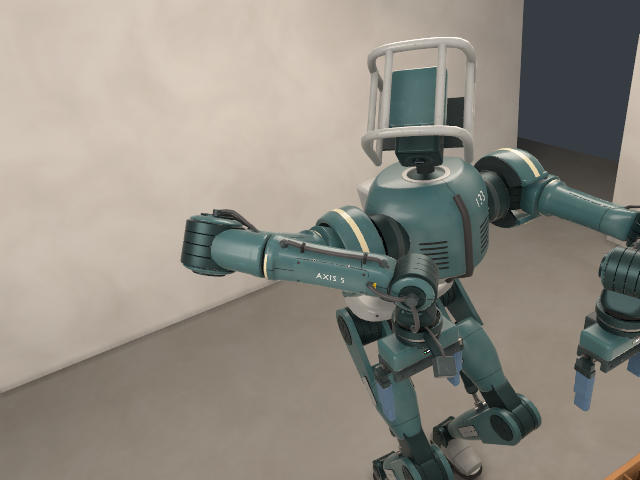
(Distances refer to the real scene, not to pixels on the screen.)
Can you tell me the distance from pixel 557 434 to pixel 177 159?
6.439 ft

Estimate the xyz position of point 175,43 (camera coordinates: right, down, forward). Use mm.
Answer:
(-638, -868, 2048)

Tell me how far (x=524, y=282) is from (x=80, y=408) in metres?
2.236

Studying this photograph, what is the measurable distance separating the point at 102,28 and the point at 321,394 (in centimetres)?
177.3

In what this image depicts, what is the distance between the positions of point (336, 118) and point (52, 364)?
76.82 inches

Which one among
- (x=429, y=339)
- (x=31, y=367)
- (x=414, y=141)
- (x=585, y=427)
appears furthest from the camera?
(x=31, y=367)

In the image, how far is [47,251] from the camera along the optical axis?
2.141 m

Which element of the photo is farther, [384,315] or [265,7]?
[265,7]

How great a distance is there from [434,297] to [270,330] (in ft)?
6.174

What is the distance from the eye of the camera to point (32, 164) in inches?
78.09

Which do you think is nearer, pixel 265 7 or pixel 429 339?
pixel 429 339

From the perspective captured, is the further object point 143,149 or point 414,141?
point 143,149

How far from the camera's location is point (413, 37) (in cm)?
255.1

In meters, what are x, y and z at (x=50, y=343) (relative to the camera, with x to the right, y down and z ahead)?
(-1.342, 0.515, 2.309)

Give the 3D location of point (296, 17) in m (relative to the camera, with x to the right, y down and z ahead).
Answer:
(-0.113, -1.072, 2.235)

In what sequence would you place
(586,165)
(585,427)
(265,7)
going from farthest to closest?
(586,165) > (265,7) > (585,427)

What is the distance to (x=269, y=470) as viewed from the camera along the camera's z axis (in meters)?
1.691

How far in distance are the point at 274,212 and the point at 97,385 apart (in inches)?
48.56

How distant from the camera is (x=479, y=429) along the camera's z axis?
4.369 ft

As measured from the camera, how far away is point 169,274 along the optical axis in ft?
8.032

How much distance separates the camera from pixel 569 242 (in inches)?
104.00

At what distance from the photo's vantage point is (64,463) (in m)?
1.865

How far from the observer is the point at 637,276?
1.932 feet
